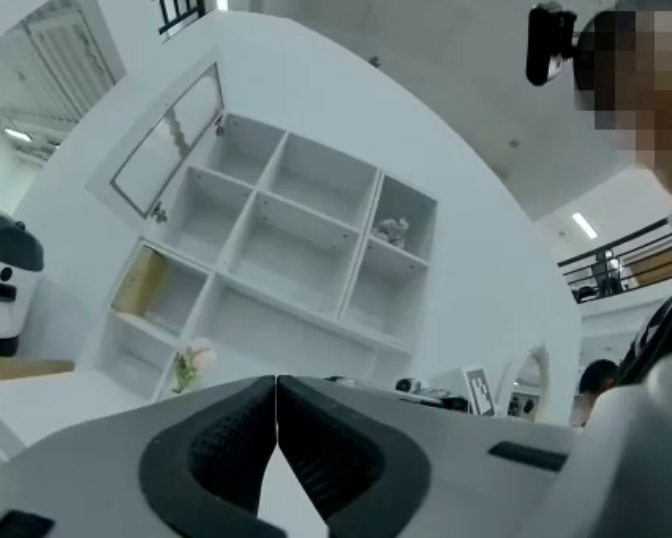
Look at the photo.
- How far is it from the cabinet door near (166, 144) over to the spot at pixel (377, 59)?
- 446.2 centimetres
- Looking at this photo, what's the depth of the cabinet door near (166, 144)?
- 54.7 centimetres
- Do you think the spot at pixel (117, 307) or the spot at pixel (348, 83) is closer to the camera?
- The spot at pixel (117, 307)
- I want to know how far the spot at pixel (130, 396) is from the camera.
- 55.6 centimetres
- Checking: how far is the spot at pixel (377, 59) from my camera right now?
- 338.3 centimetres
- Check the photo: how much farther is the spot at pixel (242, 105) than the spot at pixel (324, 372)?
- 24.2 centimetres
